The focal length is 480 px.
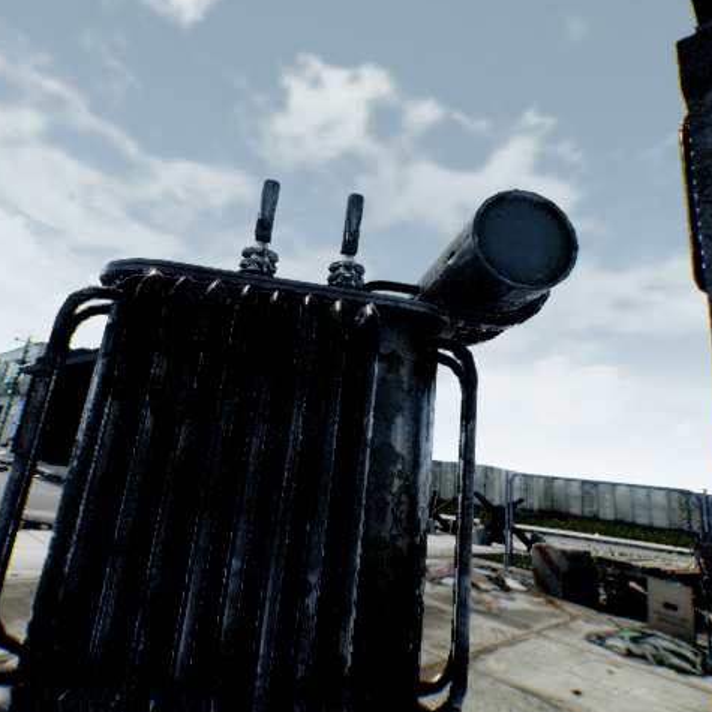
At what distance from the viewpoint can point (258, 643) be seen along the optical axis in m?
2.51

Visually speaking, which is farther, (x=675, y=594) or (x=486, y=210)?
(x=675, y=594)

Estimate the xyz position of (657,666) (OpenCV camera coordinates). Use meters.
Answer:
(3.44, 3.56, 6.08)

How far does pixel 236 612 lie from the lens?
254cm

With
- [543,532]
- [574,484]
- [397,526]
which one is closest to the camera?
[397,526]

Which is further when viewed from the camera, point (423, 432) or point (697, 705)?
point (697, 705)

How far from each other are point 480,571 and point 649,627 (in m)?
4.02

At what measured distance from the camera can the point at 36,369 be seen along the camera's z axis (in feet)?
98.5

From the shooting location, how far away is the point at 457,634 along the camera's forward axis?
3.14 meters

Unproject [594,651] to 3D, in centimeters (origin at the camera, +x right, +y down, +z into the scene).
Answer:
(284, 355, 629)

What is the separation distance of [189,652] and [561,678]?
4298 mm

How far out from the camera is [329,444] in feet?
9.09

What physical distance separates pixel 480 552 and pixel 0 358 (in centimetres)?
5670

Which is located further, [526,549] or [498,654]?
[526,549]

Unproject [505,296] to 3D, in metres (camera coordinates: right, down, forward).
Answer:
(1.09, -0.45, 3.64)

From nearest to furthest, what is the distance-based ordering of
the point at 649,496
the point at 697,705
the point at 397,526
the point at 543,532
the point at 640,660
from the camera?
the point at 397,526 < the point at 697,705 < the point at 640,660 < the point at 543,532 < the point at 649,496

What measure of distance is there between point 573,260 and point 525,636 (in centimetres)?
512

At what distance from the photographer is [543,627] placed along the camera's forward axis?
705 centimetres

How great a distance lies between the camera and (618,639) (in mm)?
7025

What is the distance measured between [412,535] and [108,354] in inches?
98.0

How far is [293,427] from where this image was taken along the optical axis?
2.75 meters

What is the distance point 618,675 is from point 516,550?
10.9 m

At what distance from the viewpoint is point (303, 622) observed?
2.56m
